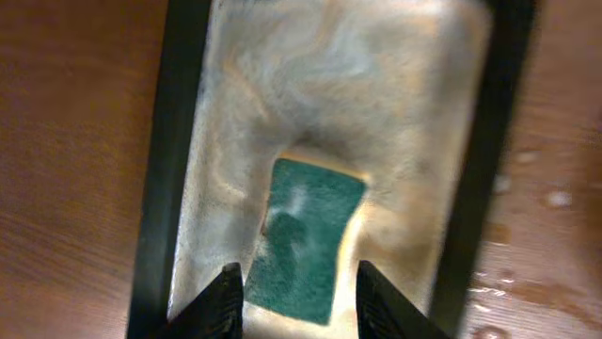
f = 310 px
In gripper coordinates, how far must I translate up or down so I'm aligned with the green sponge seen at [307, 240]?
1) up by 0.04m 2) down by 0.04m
2

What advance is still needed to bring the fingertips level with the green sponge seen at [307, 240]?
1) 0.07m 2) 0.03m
1

